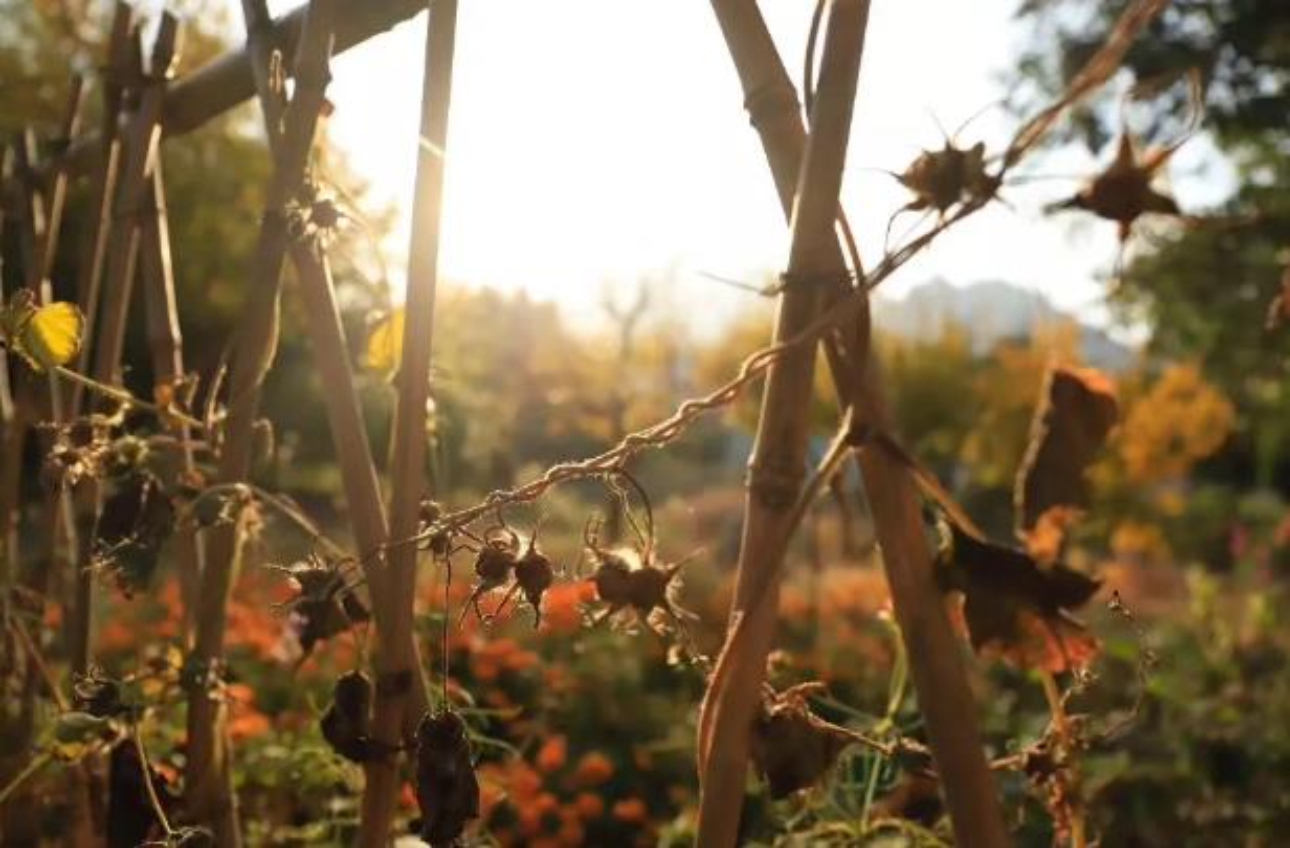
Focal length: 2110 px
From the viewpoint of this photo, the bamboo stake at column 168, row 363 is 2.75 metres away.
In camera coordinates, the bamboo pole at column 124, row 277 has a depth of 2.87 metres.
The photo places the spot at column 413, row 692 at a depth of 2.18 metres.
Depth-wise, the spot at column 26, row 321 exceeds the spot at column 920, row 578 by 0.37 metres.
